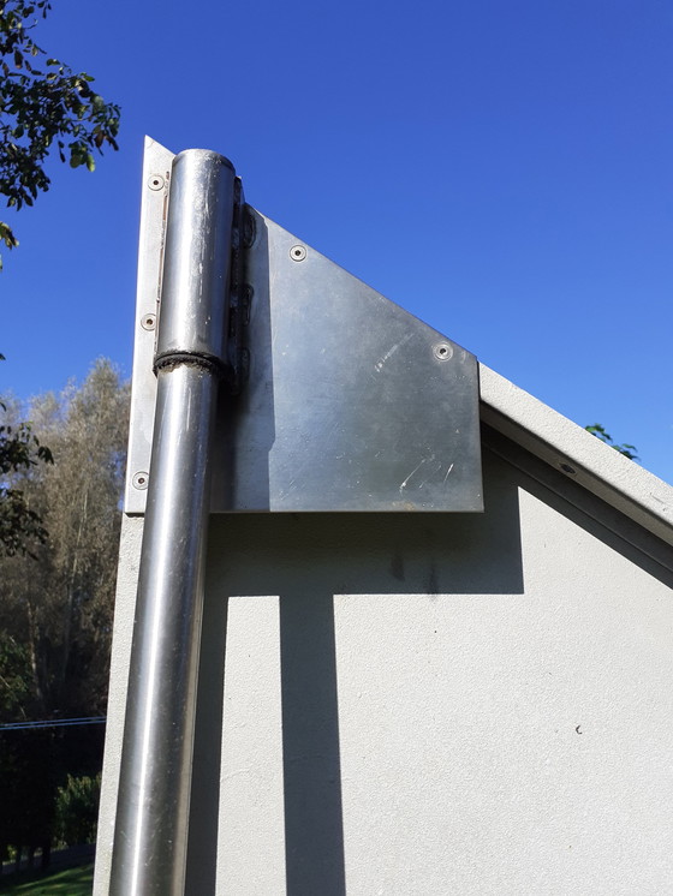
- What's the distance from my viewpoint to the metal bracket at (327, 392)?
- 110.9 cm.
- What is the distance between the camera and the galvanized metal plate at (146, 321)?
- 112.4 cm.
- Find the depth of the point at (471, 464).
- 110.7 cm.
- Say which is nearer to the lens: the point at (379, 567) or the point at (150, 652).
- The point at (150, 652).
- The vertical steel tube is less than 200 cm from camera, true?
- Yes.
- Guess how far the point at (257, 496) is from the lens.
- 108.1 cm.
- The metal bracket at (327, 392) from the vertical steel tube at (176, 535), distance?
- 21.8 cm.
